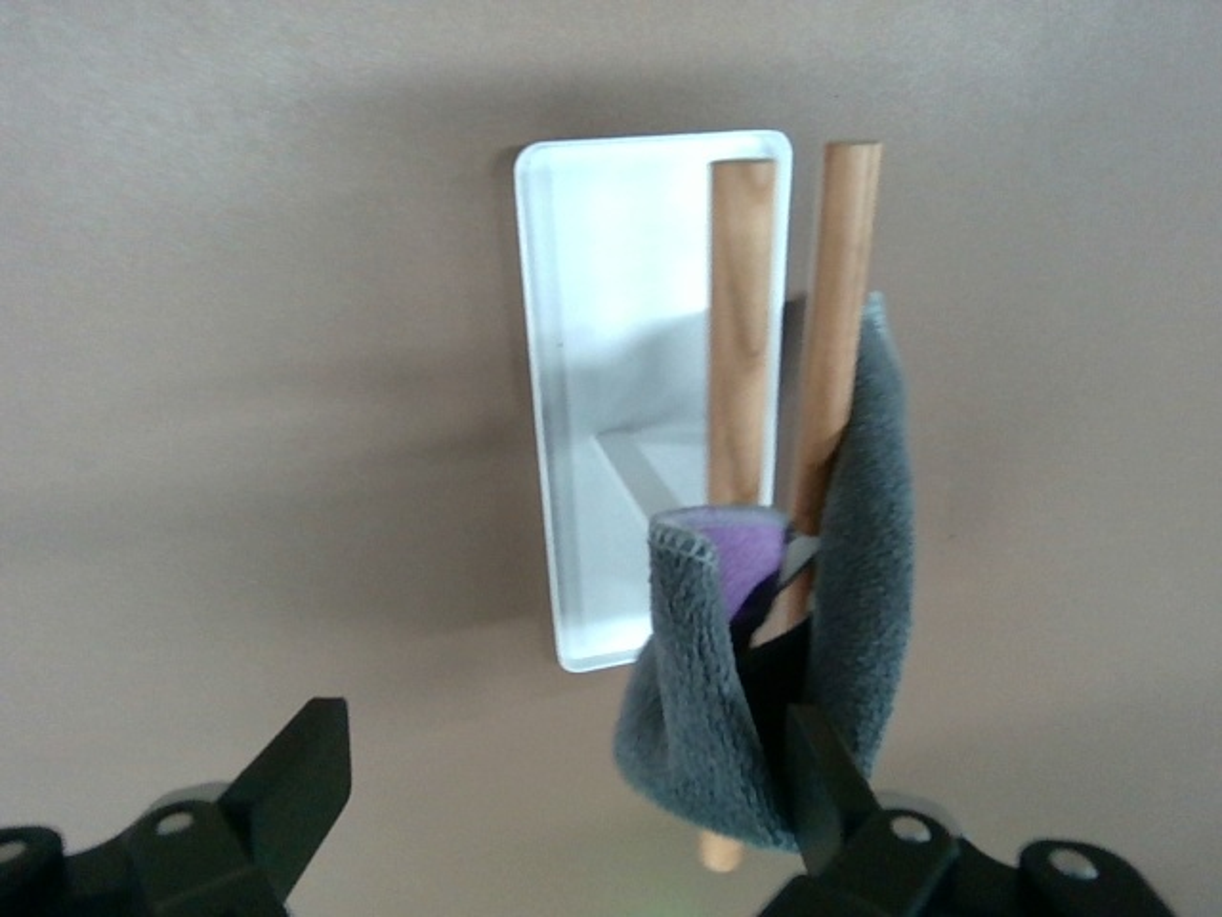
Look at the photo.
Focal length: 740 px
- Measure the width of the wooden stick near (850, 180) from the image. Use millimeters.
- 15 mm
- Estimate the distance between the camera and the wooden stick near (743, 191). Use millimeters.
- 162 mm
